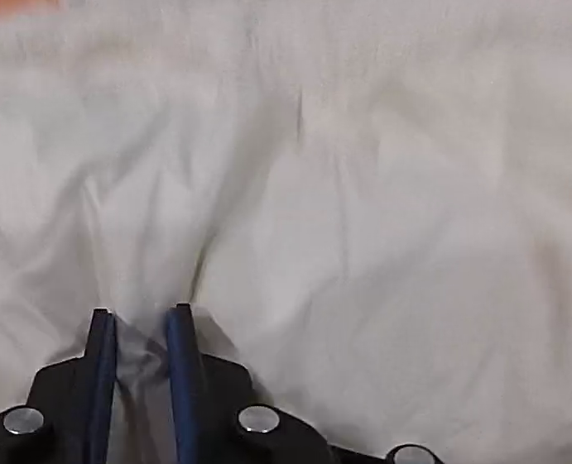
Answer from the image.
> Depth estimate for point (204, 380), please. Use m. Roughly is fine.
0.10 m
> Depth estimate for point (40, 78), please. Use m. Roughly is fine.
0.20 m
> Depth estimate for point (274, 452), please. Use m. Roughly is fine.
0.08 m
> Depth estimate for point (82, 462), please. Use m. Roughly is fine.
0.07 m
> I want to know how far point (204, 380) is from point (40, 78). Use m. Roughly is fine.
0.17 m
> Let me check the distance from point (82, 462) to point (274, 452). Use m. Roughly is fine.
0.03 m
